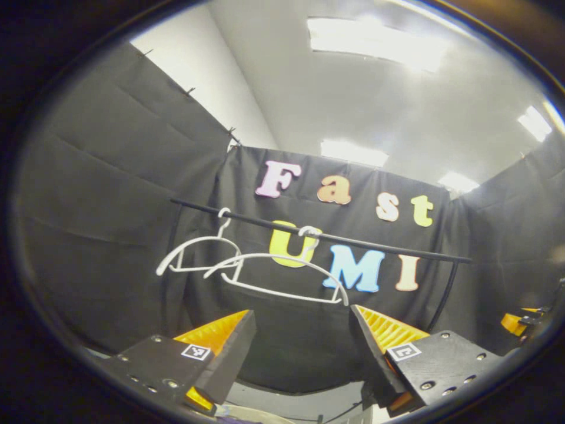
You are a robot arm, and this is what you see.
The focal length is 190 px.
- Which one is less deep in the scene, the black rail at pixel [328, 237] or the surface at [345, 94]?
= black rail at pixel [328, 237]
- I want to know how far the surface at [136, 208] is from the camera. (in centimetres) Number only.
= 83
- What depth would a depth sensor at the camera report for the surface at [449, 143] in centimetres? Number only.
= 172
- More than 300 cm between the camera and the surface at [363, 169]?
= no
- How far apart are the black rail at pixel [328, 237] and the surface at [136, 208] in real space, point to point in centimetres? Number only.
= 102
